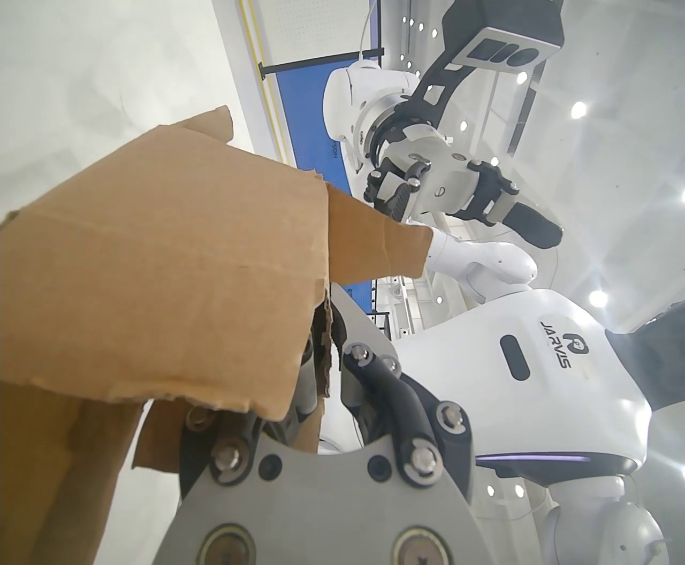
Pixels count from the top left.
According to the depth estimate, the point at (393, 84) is 24.9 cm from the camera.
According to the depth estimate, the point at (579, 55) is 289.8 cm from the camera.
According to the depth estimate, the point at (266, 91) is 247.8 cm from the camera.
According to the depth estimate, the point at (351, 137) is 27.0 cm from the camera.
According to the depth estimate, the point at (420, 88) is 20.5 cm from the camera.
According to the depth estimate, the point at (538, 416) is 31.5 cm from the camera.
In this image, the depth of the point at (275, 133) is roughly 274.9 cm.
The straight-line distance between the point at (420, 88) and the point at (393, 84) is 6.0 cm.
